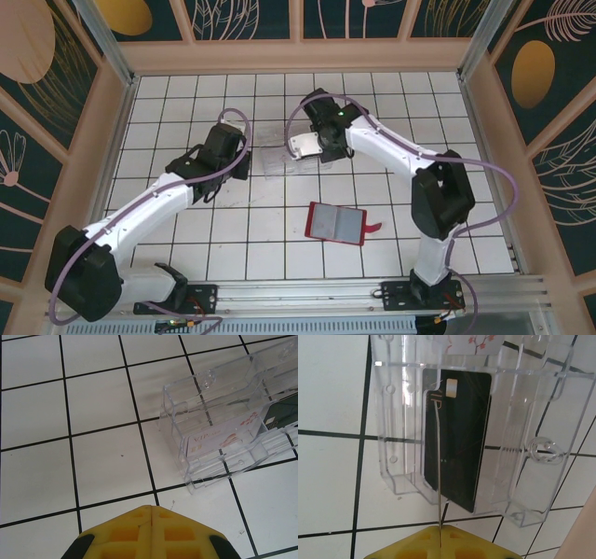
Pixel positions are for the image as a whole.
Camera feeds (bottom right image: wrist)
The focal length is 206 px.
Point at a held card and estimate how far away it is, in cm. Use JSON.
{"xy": [461, 448], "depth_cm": 13.8}
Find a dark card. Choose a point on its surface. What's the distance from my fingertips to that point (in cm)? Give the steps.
Where the fingertips would meet: pixel (439, 536), depth ≈ 9.3 cm
Dark card: pixel (461, 438), depth ≈ 13.5 cm
Forward = object depth - fingertip depth = 13.5 - 9.3 = 4.2 cm
Right of the fingertips ≈ 1.5 cm
Down from the fingertips ≈ -4.9 cm
Total distance = sqrt(forward^2 + right^2 + down^2) = sqrt(4.2^2 + 1.5^2 + (-4.9)^2) = 6.6 cm
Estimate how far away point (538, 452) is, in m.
0.265
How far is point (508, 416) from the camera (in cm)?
22.0
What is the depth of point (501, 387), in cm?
20.1
